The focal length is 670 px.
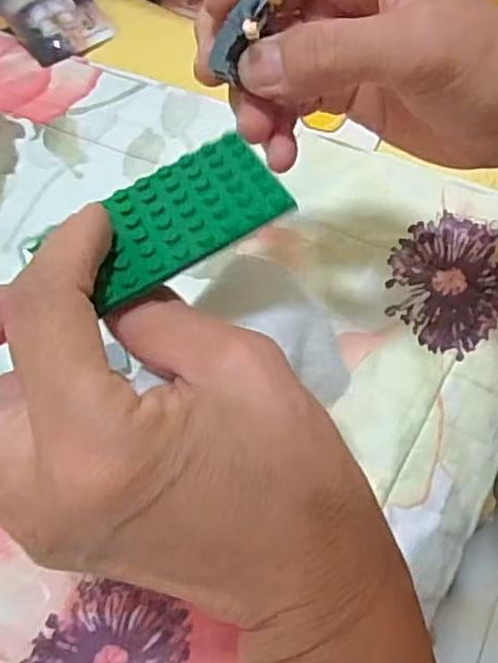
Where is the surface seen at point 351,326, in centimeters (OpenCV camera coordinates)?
(5.4, -0.3, 34.4)

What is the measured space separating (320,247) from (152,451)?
0.231 metres

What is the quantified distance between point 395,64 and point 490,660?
632 millimetres

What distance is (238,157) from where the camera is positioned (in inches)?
8.36

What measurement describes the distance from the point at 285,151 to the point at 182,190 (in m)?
0.051

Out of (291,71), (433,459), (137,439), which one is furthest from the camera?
(433,459)

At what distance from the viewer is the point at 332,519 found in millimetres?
169

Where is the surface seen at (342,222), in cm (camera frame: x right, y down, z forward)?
(5.4, -6.3, 38.0)

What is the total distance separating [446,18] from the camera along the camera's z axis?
203mm

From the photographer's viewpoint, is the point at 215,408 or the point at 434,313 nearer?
the point at 215,408

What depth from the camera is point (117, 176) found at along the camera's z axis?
410 millimetres

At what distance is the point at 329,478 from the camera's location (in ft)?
0.566

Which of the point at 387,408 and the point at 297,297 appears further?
the point at 387,408

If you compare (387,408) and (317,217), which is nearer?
(387,408)

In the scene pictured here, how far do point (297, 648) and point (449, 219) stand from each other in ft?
0.840

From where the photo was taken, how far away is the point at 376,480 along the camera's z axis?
0.320 meters

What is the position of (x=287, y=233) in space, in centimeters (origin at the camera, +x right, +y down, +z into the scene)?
(2.3, -5.5, 37.5)

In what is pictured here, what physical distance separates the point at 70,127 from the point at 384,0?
0.860 feet

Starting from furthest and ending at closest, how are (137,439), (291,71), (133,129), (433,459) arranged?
1. (133,129)
2. (433,459)
3. (291,71)
4. (137,439)

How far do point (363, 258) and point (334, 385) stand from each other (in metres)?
0.138

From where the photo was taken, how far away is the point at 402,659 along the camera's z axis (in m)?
0.172

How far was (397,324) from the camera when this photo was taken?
0.346 m

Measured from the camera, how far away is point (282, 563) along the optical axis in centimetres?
17.1
